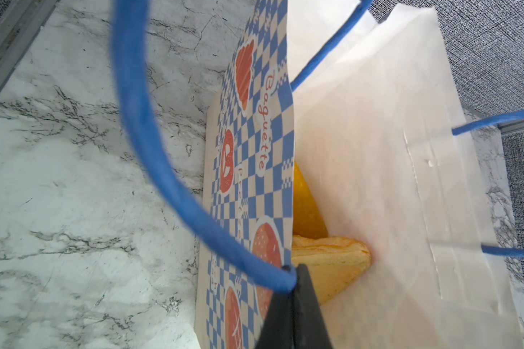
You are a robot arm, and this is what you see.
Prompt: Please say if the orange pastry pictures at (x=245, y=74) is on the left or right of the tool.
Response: left

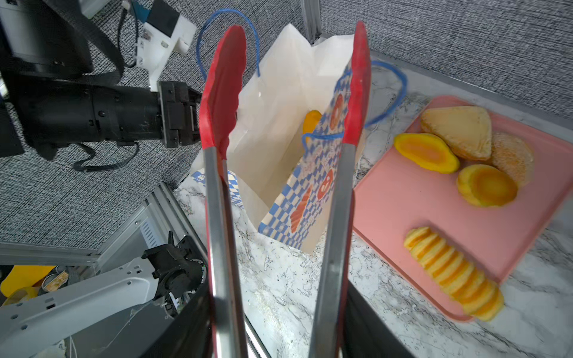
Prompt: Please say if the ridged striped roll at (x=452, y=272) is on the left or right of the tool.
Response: right

